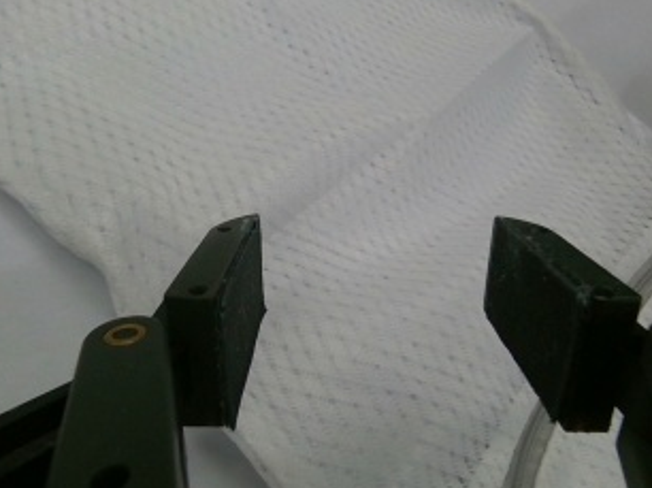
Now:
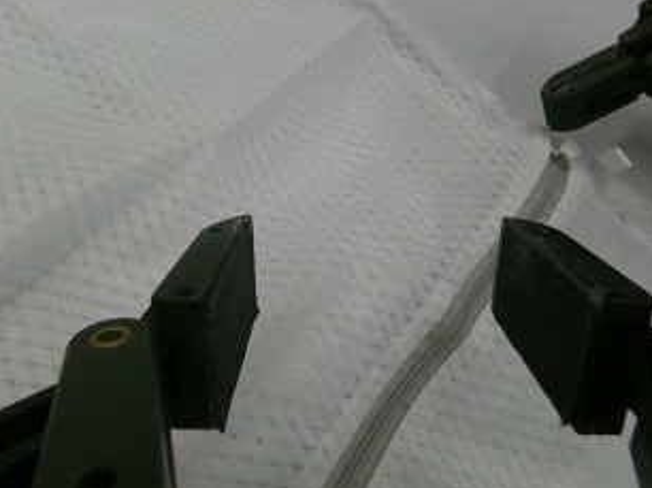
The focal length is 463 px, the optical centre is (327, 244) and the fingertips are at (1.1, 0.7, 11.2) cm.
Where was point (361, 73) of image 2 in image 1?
[523, 82]
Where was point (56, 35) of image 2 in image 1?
[283, 10]
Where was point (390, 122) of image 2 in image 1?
[552, 131]
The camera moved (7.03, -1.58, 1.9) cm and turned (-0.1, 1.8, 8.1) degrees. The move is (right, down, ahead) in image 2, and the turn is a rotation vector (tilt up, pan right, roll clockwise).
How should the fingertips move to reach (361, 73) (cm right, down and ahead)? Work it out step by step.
Same point in image 1: (523, 82)
Lens distortion: small
Corrected for the turn = (523, 82) rotated by (0.1, -1.8, -8.1) degrees = (482, 58)
Shift in x = 482 - 361 = 121 px
Pixels from centre = 482 - 327 = 155 px
Depth = (focal length * move right - pixels from centre * move ahead) / shift = (463 * 7.03 - 155 * 1.9) / 121 = (3254.89 - 294.5) / 121 = 2960.39 / 121 = 24.5 cm
Right of the camera = (x - centre x) * depth / focal length = (361 - 327) * 24.5 / 463 = 1.8 cm
Down from the camera = (y - centre y) * depth / focal length = (73 - 244) * 24.5 / 463 = -9.0 cm
From the fingertips = (right, down, depth) - fingertips = (1.8, -9.0, 24.5) - (1.1, 0.7, 11.2) = (0.7, -9.7, 13.3) cm
Between the fingers? no
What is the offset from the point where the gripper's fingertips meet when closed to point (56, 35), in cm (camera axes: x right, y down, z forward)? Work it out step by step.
Same point in image 1: (283, 10)
Lens distortion: small
Corrected for the turn = (283, 10) rotated by (0.1, -1.8, -8.1) degrees = (235, 18)
Shift in x = 235 - 56 = 179 px
Pixels from centre = 235 - 327 = -92 px
Depth = (focal length * move right - pixels from centre * move ahead) / shift = (463 * 7.03 - (-92) * 1.9) / 179 = (3254.89 - (-174.8)) / 179 = 3429.69 / 179 = 19.2 cm
Right of the camera = (x - centre x) * depth / focal length = (56 - 327) * 19.2 / 463 = -11.2 cm
Down from the camera = (y - centre y) * depth / focal length = (35 - 244) * 19.2 / 463 = -8.7 cm
From the fingertips = (right, down, depth) - fingertips = (-11.2, -8.7, 19.2) - (1.1, 0.7, 11.2) = (-12.3, -9.4, 8.0) cm
Between the fingers? no
